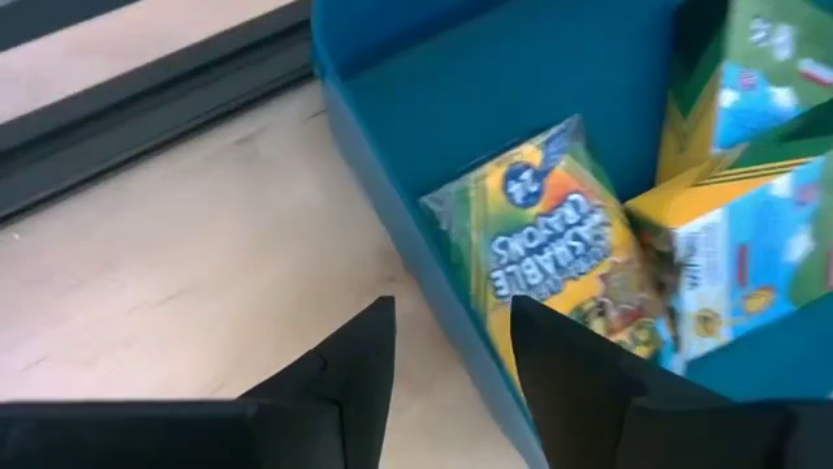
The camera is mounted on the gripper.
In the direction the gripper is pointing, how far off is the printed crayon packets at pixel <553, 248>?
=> 4.0 centimeters
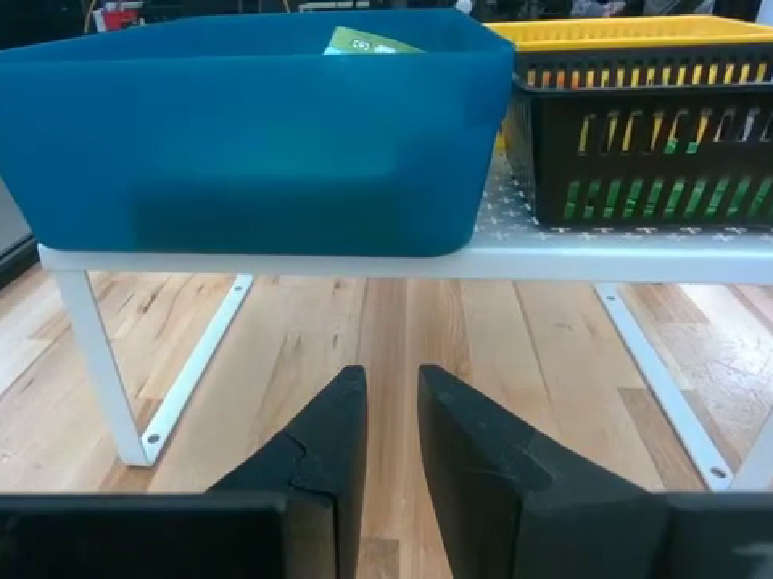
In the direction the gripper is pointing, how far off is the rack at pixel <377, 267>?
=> 8.8 centimeters
